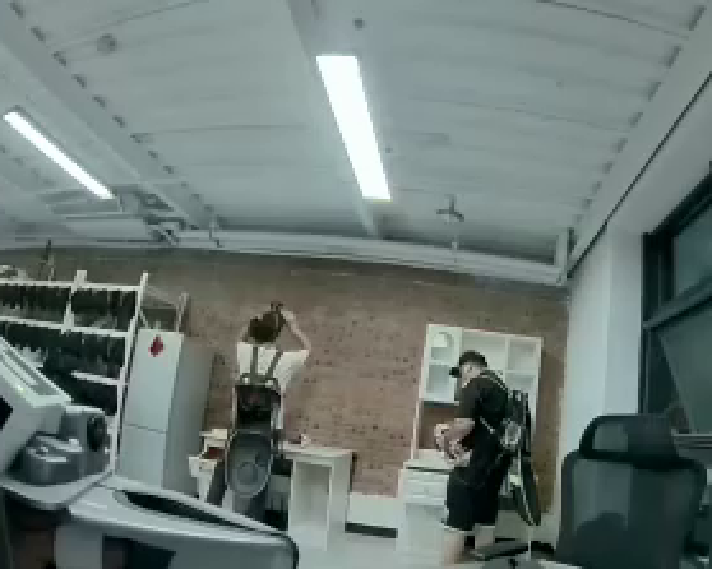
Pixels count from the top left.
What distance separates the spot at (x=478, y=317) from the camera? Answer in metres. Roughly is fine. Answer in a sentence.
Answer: The distance from the camera to the spot at (x=478, y=317) is 3.3 m.
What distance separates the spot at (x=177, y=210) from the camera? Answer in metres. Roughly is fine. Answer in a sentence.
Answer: The distance from the camera to the spot at (x=177, y=210) is 3.8 m.
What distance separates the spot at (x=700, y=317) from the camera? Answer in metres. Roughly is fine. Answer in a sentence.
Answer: The distance from the camera to the spot at (x=700, y=317) is 1.5 m.
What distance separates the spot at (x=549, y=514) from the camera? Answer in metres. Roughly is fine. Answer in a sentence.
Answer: The distance from the camera to the spot at (x=549, y=514) is 2.5 m.
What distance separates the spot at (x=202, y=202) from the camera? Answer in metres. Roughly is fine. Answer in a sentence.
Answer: The distance from the camera to the spot at (x=202, y=202) is 3.9 m.
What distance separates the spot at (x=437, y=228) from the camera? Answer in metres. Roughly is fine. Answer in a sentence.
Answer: The distance from the camera to the spot at (x=437, y=228) is 3.5 m.
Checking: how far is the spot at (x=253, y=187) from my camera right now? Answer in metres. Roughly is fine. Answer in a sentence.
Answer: From where the picture was taken, the spot at (x=253, y=187) is about 3.5 m away.
